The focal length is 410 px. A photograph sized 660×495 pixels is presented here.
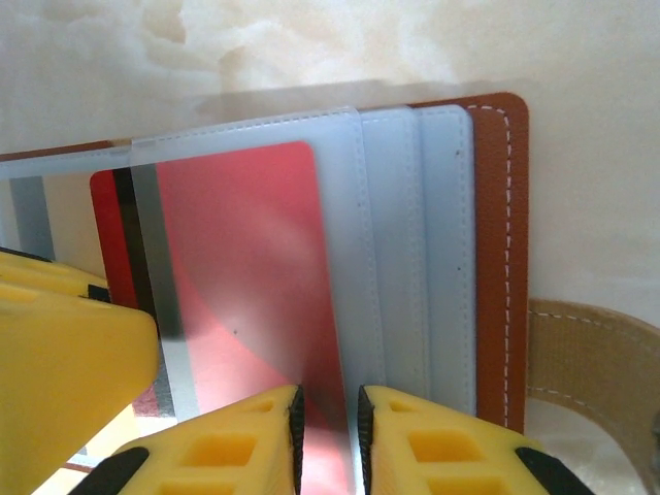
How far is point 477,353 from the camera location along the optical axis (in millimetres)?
83

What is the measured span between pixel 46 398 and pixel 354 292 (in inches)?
2.24

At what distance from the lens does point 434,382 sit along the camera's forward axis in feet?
0.280

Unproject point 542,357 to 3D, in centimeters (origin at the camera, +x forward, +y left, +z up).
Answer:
(8.2, -4.3, -2.1)

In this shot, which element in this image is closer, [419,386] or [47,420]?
[47,420]

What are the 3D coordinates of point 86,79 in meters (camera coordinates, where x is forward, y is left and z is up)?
(0.113, 0.069, 0.049)

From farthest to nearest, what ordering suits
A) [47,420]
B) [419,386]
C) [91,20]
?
1. [91,20]
2. [419,386]
3. [47,420]

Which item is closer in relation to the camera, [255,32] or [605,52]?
[605,52]

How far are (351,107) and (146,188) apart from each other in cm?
4.8

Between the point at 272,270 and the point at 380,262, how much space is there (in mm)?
23

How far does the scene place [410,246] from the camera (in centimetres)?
8.1

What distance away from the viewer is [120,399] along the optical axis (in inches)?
3.19

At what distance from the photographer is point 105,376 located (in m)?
0.077

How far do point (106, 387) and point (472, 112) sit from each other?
0.087 meters

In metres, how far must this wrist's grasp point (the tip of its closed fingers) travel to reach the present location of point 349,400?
0.005

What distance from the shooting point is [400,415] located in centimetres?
7.4

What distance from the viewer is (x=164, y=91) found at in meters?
0.105

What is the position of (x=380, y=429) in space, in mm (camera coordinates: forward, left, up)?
(70, -9, -31)

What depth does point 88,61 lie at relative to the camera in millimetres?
112

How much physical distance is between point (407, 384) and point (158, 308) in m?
0.060

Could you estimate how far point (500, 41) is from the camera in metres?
0.078

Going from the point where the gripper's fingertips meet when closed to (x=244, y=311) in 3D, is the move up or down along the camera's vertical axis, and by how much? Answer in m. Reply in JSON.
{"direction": "up", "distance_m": 0.022}

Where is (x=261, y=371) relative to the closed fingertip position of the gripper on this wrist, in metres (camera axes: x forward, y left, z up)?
(0.001, 0.017, 0.007)

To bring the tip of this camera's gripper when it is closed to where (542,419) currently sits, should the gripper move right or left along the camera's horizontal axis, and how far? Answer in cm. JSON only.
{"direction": "right", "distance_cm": 4.5}

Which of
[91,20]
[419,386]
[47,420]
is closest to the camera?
[47,420]

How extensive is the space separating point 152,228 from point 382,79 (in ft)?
0.198

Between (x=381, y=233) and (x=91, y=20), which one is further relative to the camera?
(x=91, y=20)
